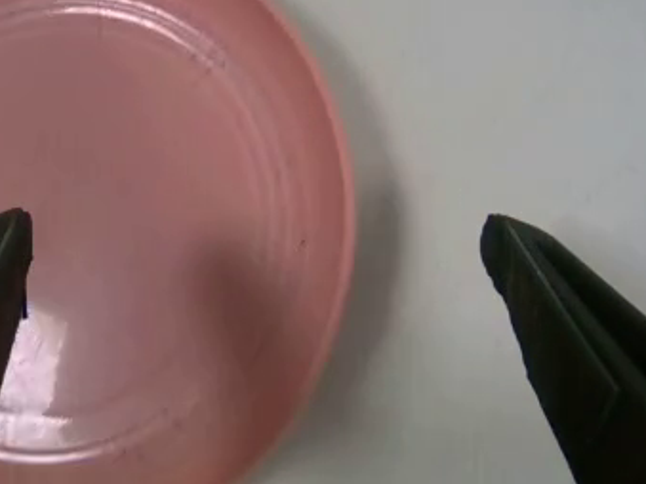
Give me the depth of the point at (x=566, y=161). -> 211 millimeters
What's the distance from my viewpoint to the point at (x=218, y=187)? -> 194 millimeters
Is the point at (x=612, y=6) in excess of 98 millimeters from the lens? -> yes
